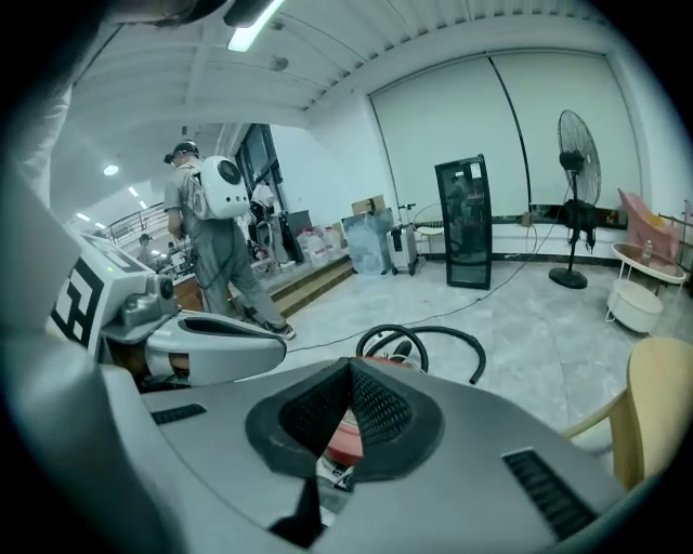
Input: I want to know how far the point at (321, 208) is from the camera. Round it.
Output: 10 ft, roughly.
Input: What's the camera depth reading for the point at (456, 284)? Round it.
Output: Approximately 5 ft.
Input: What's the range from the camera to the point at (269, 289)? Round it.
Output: I'd say 7 ft.
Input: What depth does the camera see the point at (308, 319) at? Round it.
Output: The depth is 5 ft.
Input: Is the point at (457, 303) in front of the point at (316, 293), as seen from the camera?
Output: Yes
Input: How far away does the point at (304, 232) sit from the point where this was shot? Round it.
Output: Close to 9 ft.
